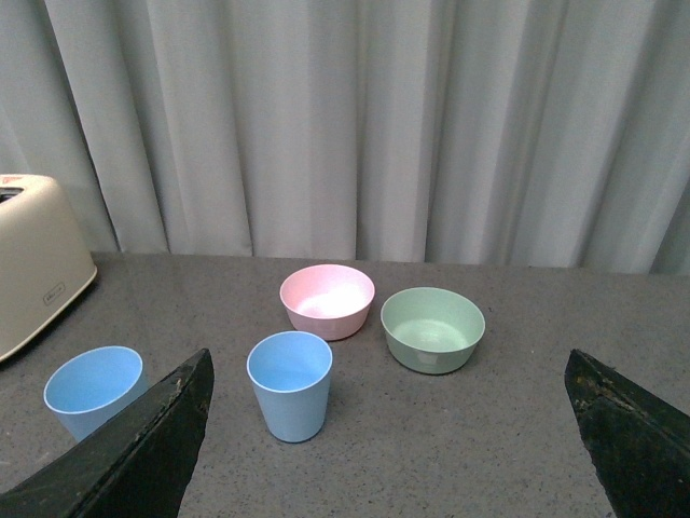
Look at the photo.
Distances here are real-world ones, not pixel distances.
Distance between the spot at pixel [15, 251] and the spot at pixel [456, 353] please -> 0.508 m
Between the spot at pixel [453, 168] and the spot at pixel [456, 353], which is nearer the lens? -> the spot at pixel [456, 353]
Please verify whether the lens is less than 1 m from the spot at pixel [629, 180]. Write 1 for yes and 0 for no. -> 1
Tell me the distance from the camera to the spot at pixel [491, 219]. -> 0.668 m
Tell me which of the spot at pixel [575, 185] and the spot at pixel [396, 317] is more distant from the lens. -> the spot at pixel [575, 185]
